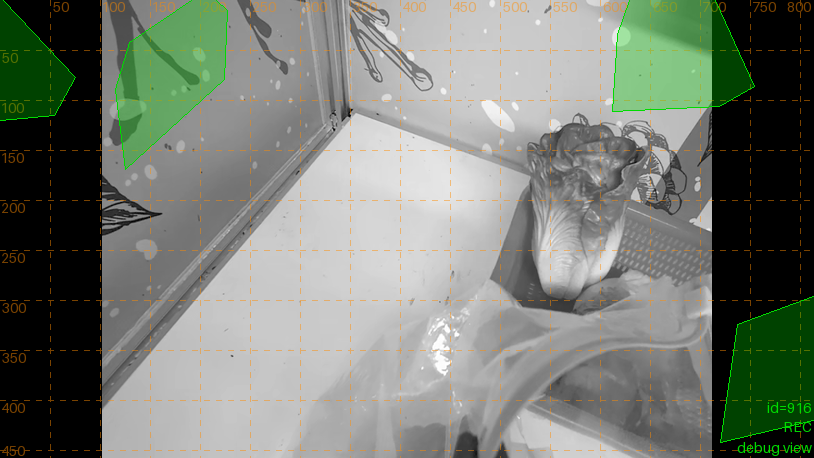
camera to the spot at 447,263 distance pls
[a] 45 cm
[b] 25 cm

a

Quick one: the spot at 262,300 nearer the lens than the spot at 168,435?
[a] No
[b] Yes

a

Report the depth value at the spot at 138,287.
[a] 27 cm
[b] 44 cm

b

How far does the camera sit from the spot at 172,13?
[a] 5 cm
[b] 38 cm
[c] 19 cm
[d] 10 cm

b

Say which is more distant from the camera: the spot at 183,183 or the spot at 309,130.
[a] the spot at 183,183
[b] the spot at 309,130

b

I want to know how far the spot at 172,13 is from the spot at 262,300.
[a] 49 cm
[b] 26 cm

b

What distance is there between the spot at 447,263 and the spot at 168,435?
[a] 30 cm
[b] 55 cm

a

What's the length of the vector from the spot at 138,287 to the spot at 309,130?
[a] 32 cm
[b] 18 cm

a

